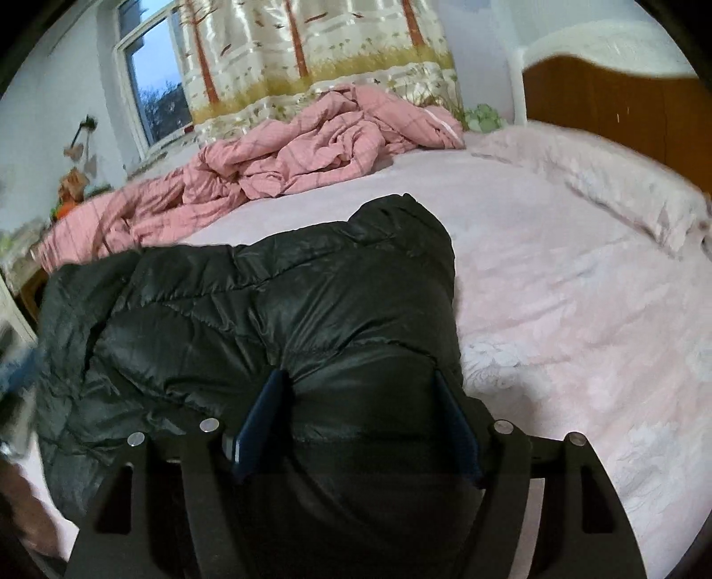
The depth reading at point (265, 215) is 57.4 centimeters.
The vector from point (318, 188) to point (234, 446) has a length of 64.6 centimeters.
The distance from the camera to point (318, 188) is 62.4 centimeters.
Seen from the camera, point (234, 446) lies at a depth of 6.2 centimeters.
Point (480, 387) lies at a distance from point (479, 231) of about 24.1 centimeters.
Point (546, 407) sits 14.1 centimeters from the camera.
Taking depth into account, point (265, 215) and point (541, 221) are 54.5 centimeters apart.
